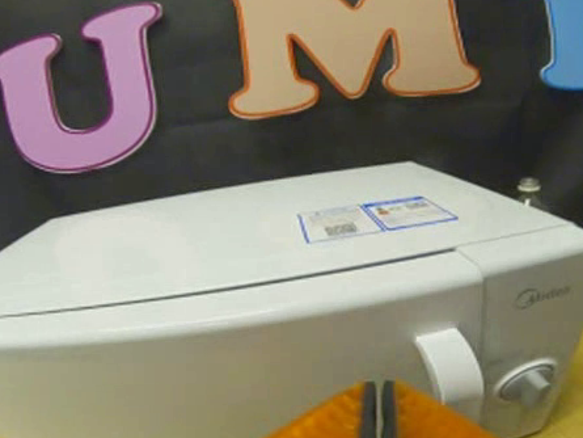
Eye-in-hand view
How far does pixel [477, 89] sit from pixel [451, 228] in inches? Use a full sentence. Measured in 3D, the distance from pixel [451, 228] to pixel [477, 89] is 17.5 in.
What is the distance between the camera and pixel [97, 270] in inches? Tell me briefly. The scene depth at pixel [97, 270] is 8.5 in.
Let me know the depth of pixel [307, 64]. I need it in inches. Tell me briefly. Pixel [307, 64] lies at roughly 20.0 in from the camera.
